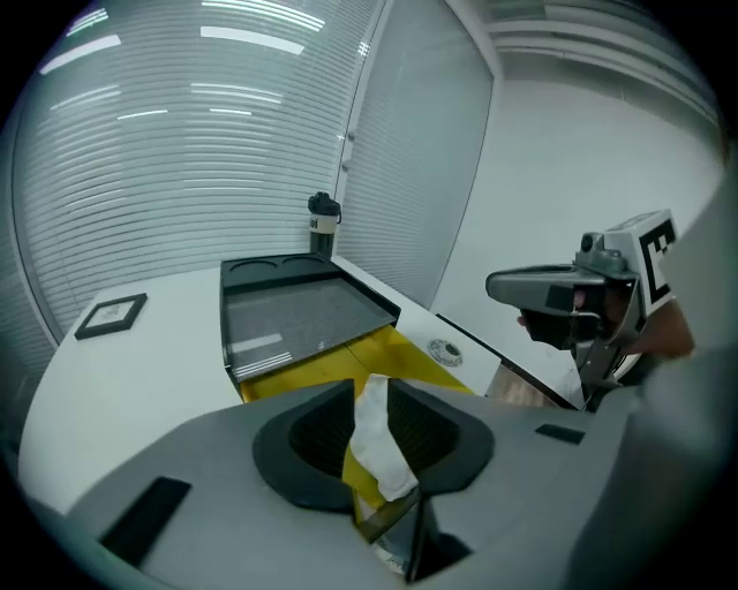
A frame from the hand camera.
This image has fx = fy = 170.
Could you estimate how far the spot at pixel (439, 195) is from the camera (inches)?
34.0 in.
So how far away from us is the white crumpled paper in this picture (inches)?
5.1 in.
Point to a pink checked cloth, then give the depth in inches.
No pink checked cloth in view, so I can't say.
